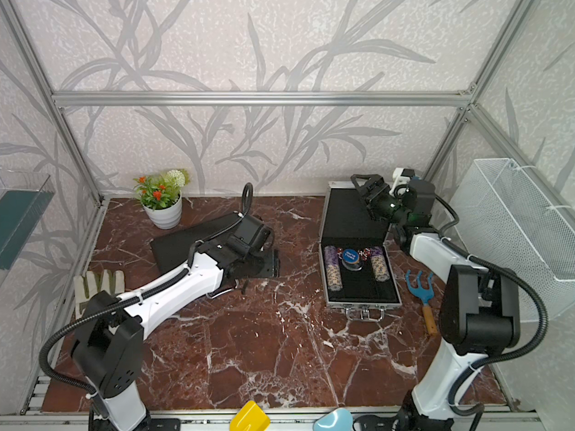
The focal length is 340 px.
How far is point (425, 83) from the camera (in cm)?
95.3
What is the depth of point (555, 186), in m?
0.74
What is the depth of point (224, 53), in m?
0.89
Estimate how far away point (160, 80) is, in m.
0.94
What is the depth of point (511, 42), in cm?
82.9
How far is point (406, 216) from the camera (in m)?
0.77
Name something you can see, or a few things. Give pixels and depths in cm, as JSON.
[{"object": "potted plant white pot", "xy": [160, 194], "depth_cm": 102.9}]
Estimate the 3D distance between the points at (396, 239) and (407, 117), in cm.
48.3
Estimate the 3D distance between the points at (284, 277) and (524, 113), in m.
0.73
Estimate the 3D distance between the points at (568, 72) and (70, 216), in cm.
134.5
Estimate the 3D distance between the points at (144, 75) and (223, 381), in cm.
83.2
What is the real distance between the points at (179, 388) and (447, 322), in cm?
61.0
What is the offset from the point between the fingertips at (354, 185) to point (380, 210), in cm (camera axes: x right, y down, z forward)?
3.5, 7.3, -9.1
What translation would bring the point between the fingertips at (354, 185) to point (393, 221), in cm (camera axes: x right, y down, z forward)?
5.6, 10.1, -11.6
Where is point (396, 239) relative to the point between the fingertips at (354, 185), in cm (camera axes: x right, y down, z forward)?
3.8, 14.5, -17.5
